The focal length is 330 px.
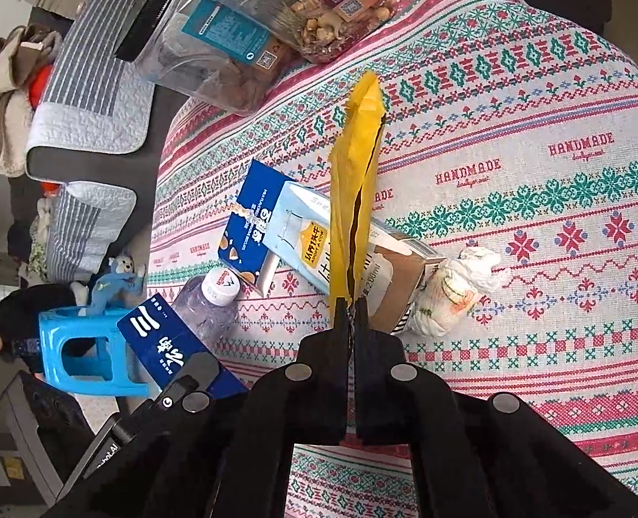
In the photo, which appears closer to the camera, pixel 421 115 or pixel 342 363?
pixel 342 363

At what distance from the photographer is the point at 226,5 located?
180mm

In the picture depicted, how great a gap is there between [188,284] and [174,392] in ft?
0.50

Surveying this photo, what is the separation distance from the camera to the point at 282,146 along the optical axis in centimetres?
25.7

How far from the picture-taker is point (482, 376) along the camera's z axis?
6.31 inches

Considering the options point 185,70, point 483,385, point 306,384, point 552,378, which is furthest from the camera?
point 185,70

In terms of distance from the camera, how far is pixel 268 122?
280 mm

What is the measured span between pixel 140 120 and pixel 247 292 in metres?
0.69

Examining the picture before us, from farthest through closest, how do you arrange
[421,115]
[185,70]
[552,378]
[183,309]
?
[183,309] → [185,70] → [421,115] → [552,378]

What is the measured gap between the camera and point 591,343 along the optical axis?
12.1 cm

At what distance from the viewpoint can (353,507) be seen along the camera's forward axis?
8.33 inches

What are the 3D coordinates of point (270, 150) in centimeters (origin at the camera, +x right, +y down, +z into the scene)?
(-4.4, -9.3, 27.0)

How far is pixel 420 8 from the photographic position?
178mm

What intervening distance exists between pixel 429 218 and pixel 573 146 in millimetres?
98

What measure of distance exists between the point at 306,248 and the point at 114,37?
0.94m

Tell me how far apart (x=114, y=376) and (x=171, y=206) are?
104.7 cm

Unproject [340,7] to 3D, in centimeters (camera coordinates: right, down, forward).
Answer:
(1.1, -18.4, 18.7)

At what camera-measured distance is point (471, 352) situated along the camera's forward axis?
0.547 ft

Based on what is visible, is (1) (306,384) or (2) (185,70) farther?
(2) (185,70)

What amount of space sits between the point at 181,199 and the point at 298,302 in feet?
0.76

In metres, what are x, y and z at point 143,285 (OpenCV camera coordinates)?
(-0.689, 0.115, 1.147)

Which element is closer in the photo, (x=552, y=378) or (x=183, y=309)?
(x=552, y=378)

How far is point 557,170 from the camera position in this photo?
5.31 inches
